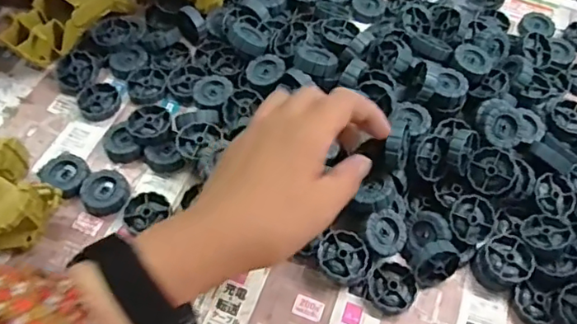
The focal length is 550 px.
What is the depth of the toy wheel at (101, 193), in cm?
46.9
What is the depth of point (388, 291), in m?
0.428
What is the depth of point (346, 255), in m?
0.428
